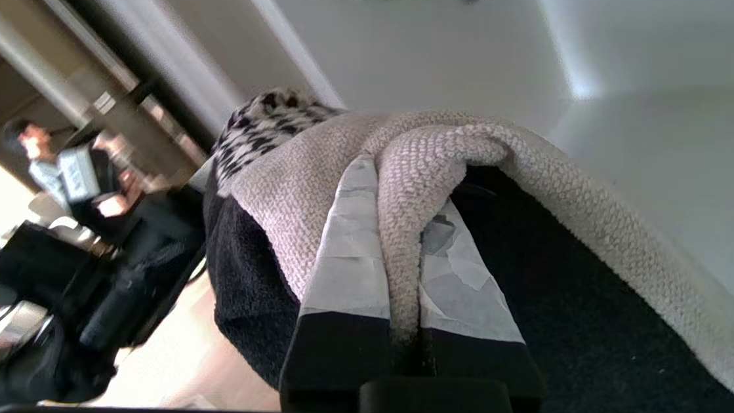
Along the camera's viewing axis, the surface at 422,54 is 622 mm out.
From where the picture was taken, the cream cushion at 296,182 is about 143 mm away.
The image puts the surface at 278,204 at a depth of 141 mm.
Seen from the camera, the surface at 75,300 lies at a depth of 337 mm.
